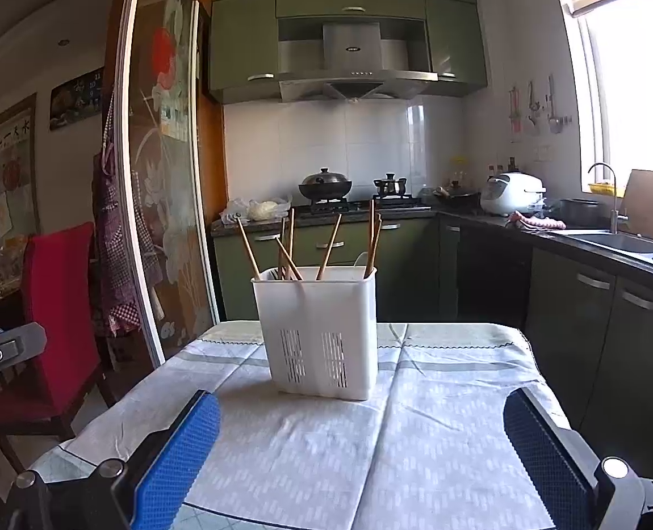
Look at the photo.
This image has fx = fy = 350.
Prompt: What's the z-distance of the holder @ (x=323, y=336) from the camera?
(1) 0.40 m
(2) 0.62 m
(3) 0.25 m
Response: 1

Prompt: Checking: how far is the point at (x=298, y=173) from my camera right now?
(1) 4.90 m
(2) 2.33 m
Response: 2

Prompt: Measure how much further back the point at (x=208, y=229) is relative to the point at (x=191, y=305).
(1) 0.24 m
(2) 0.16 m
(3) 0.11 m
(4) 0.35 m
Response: 4

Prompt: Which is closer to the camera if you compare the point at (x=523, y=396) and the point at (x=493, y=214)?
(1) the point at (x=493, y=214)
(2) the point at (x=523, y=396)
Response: 2

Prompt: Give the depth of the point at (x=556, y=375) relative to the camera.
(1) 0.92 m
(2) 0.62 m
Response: 1

